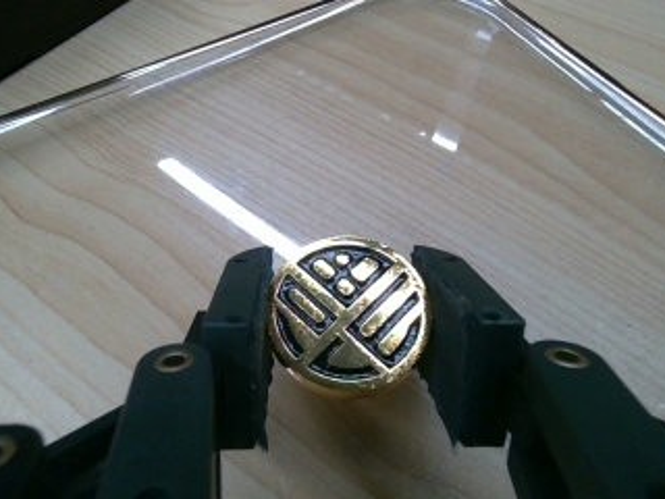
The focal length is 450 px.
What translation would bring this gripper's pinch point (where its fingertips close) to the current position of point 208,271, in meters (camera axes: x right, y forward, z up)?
(-0.038, 0.019, 0.002)

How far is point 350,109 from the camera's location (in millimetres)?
164

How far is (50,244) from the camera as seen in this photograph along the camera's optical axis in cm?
13.6

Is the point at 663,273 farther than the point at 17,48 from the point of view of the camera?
No

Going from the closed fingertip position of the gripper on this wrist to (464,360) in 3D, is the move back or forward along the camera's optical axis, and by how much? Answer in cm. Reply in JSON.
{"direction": "back", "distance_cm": 4.0}

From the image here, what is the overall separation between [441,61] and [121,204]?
129 millimetres

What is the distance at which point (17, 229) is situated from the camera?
13.9 centimetres

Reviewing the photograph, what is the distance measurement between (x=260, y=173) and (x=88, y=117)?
0.073 metres

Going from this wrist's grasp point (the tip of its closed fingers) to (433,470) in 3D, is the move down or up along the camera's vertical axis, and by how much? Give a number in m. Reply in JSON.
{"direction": "down", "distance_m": 0.043}

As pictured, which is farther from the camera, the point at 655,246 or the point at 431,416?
the point at 655,246

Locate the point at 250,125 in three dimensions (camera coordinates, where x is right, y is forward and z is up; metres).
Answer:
(-0.030, 0.160, 0.044)

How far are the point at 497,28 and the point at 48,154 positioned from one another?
0.179 meters

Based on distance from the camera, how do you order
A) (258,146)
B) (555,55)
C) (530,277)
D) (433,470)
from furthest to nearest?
1. (555,55)
2. (258,146)
3. (530,277)
4. (433,470)

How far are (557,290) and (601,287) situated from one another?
0.012 m

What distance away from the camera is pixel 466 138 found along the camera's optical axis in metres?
0.157

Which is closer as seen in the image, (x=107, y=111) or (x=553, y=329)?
(x=553, y=329)

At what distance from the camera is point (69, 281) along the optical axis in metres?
0.130

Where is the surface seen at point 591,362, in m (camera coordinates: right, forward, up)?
(0.037, 0.068, -0.016)

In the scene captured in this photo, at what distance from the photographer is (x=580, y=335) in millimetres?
124

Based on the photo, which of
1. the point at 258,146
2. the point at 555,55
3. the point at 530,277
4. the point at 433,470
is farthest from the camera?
the point at 555,55

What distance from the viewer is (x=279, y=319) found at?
0.268 feet

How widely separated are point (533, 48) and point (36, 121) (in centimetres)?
19.2

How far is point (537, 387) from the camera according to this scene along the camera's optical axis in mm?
65

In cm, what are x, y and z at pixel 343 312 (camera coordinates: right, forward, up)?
(0.2, 8.1, -1.1)

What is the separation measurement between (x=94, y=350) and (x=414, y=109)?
130mm

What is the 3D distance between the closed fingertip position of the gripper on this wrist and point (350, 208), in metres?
0.037

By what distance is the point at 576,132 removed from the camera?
15.8 centimetres
